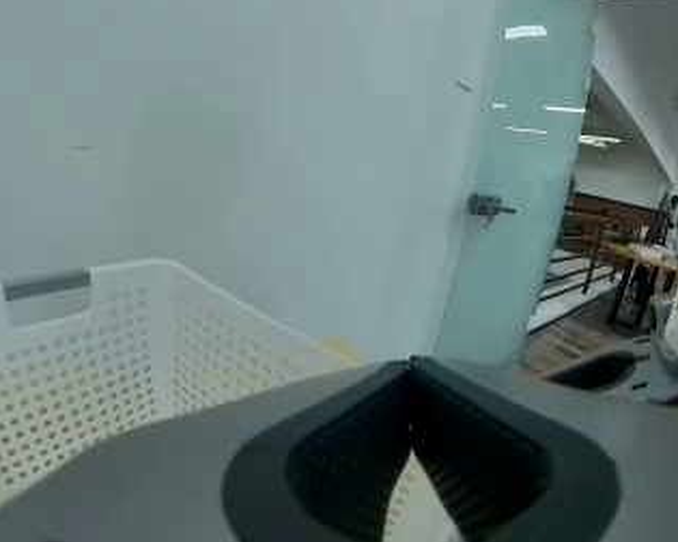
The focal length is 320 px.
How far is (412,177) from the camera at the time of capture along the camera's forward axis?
3.304 feet

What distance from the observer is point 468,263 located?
113.0cm

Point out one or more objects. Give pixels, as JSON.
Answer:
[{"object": "basket", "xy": [44, 368]}, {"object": "frosted glass door", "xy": [515, 186]}]

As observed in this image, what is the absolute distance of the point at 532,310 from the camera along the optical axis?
5.310 feet

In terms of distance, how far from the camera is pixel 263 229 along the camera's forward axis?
0.84 metres

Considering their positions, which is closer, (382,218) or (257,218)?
(257,218)

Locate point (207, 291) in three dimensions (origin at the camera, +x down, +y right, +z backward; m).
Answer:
(0.023, -0.131, -0.331)

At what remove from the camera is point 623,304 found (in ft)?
10.04

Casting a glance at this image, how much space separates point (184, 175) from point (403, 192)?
25.43 inches

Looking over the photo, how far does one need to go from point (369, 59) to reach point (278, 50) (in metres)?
0.26

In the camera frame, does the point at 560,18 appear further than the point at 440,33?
Yes

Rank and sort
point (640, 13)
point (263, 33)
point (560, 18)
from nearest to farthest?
point (263, 33)
point (560, 18)
point (640, 13)

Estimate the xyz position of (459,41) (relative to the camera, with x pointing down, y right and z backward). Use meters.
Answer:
(-0.771, 0.386, -0.865)

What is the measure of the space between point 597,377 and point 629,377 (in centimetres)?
4.4

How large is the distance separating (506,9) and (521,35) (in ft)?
0.38

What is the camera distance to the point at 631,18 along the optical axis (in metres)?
1.33

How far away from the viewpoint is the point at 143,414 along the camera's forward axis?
37.5 centimetres

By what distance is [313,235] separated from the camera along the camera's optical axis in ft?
3.01
